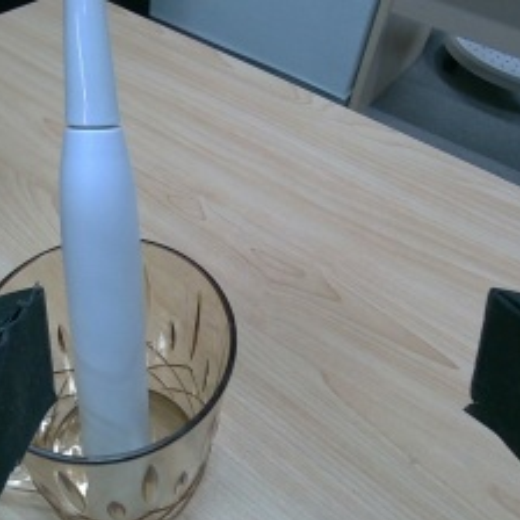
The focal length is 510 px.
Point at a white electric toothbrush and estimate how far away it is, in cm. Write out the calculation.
Position in the image: (98, 203)
Endpoints: (61, 230), (137, 223)
Size in pixels = √((137 − 61)² + (230 − 223)²) = 76 px
Real size ≈ 2.2 cm
Depth = focal length × real size / size in pixels = 510 × 2.2 / 76 = 14.8 cm
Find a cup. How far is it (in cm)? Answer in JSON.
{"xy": [117, 493], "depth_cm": 14.5}
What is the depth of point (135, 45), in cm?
46.3
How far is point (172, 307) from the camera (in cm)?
19.0
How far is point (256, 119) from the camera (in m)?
0.403
